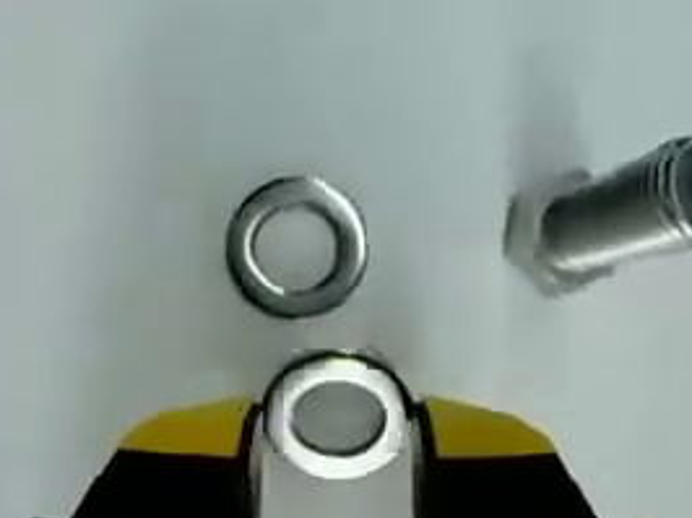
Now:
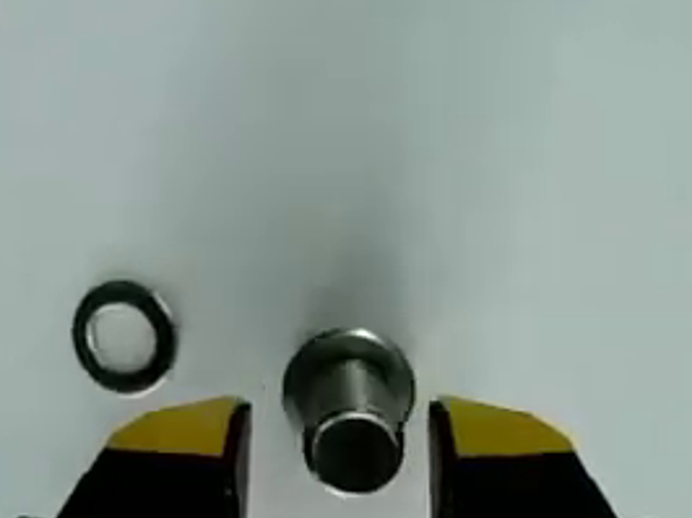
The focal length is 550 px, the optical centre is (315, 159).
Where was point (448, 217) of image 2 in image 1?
[599, 71]
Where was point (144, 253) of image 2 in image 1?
[304, 160]
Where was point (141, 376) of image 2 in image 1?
[328, 304]
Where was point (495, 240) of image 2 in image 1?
[643, 88]
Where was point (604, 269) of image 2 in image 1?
out of view
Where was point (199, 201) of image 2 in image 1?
[356, 92]
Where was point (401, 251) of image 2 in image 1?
[569, 108]
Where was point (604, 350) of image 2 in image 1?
out of view
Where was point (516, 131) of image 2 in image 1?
out of view
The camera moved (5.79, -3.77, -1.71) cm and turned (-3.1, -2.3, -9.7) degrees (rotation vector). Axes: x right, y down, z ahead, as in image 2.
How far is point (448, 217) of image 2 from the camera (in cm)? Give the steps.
Same point in image 1: (599, 71)
Lens distortion: too large to triangulate
Depth by eye ≈ 16.7 cm
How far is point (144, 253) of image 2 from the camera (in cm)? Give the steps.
Same point in image 1: (304, 160)
Lens distortion: too large to triangulate
Depth by eye ≈ 16.7 cm
